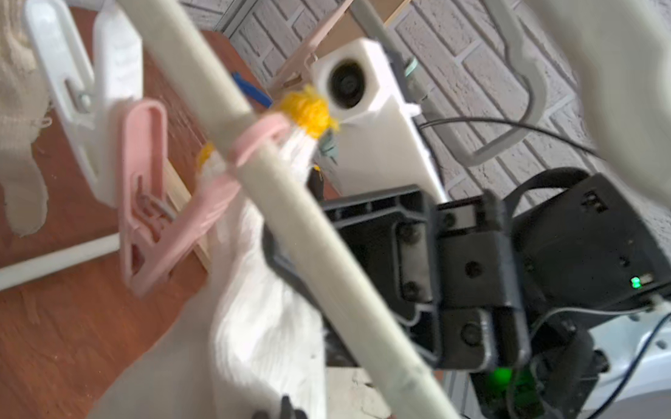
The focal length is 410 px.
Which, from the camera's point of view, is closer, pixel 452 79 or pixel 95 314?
pixel 95 314

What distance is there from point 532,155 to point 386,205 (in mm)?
590

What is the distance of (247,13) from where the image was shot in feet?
2.66

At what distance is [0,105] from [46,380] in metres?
0.18

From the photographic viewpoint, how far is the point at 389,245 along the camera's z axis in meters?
0.17

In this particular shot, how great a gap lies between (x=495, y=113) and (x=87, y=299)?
25.15 inches

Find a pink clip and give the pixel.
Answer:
(142,196)

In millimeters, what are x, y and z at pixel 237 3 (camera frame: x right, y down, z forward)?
(-199, -386, 784)

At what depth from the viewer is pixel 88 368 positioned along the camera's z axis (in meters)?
0.29

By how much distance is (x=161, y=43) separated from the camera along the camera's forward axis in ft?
0.23

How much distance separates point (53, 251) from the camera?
1.011ft

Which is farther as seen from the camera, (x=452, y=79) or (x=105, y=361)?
(x=452, y=79)

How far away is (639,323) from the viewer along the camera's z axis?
0.29 metres

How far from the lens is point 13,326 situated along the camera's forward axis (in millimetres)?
262

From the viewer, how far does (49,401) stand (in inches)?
10.20

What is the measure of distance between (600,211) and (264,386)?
19.8cm

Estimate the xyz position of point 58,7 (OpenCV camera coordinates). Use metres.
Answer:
(-0.090, -0.061, 0.119)
